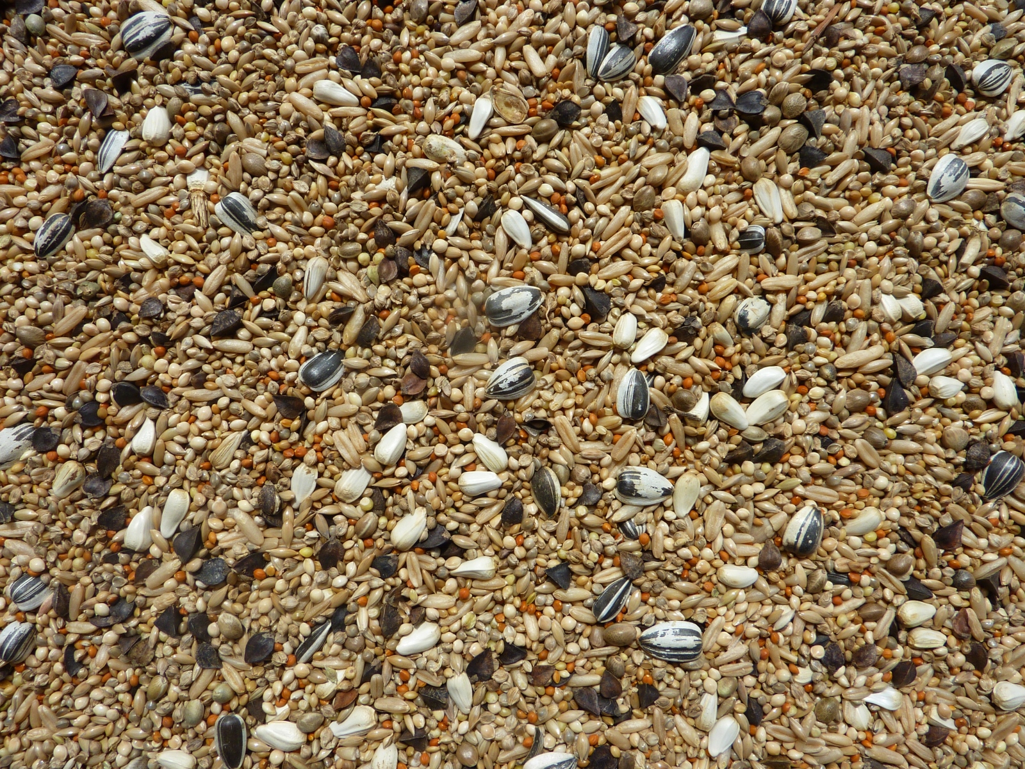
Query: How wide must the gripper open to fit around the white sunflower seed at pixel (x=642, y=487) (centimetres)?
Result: 0.8 cm
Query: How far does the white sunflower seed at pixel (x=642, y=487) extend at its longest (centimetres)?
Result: 1.1 cm
